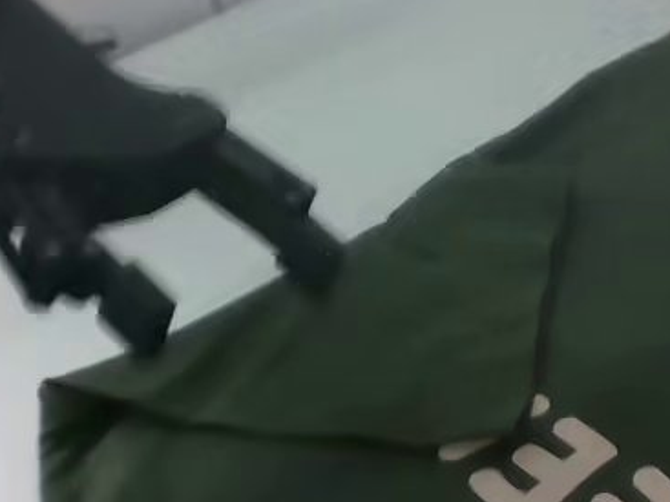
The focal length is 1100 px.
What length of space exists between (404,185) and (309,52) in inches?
8.13

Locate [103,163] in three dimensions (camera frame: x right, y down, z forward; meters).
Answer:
(-0.078, -0.029, 0.377)

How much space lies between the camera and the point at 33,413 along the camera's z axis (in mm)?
568

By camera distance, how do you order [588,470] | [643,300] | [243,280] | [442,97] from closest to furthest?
[588,470]
[643,300]
[243,280]
[442,97]

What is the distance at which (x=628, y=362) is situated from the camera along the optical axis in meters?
0.472

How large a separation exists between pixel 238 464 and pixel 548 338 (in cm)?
15.0

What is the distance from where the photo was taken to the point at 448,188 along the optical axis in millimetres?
601

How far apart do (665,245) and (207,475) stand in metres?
0.241

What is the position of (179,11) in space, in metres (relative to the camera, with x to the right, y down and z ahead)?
(-0.122, -0.188, 0.896)

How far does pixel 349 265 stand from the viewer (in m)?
0.575

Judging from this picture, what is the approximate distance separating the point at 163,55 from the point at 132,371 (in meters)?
0.374

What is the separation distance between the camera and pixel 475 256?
1.824ft

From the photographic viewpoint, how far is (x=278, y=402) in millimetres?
508

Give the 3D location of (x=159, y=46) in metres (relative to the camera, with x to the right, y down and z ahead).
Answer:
(-0.135, -0.157, 0.874)

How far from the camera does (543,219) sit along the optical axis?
566 millimetres

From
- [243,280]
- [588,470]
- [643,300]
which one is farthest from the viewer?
[243,280]

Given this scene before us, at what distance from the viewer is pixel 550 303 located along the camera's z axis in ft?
1.687

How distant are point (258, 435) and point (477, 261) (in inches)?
5.61

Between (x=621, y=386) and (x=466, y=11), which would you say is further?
(x=466, y=11)

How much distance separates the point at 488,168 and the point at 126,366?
22.2 centimetres

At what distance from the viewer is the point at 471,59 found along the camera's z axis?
72.9 cm

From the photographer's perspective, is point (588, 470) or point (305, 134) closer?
point (588, 470)

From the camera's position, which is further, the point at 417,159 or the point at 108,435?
the point at 417,159
